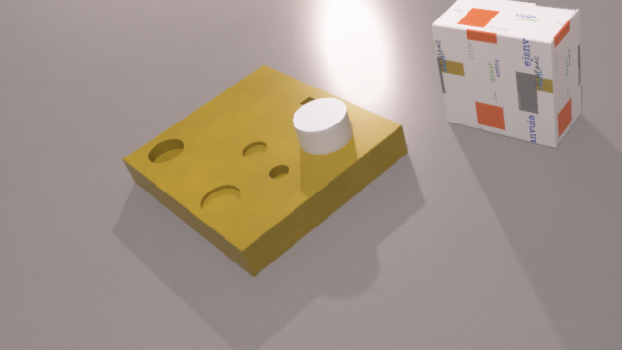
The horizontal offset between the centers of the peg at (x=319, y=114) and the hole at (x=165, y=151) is 13.6 cm.
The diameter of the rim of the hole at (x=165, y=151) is 3.1 cm.
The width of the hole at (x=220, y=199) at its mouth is 3.0 cm.
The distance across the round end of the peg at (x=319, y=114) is 4.1 cm.
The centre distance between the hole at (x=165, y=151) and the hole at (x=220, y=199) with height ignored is 9.1 cm.
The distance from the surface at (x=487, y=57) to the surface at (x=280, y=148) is 16.4 cm.
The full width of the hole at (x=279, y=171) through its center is 1.5 cm.
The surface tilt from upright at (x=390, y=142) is 1°.
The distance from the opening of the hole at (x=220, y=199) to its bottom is 0.3 cm.
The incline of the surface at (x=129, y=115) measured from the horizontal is 0°.
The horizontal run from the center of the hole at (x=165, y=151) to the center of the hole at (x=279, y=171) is 11.2 cm.
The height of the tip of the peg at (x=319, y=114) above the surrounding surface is 2.1 cm.
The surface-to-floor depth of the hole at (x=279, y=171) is 0.8 cm.
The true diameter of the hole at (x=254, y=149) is 2.0 cm.
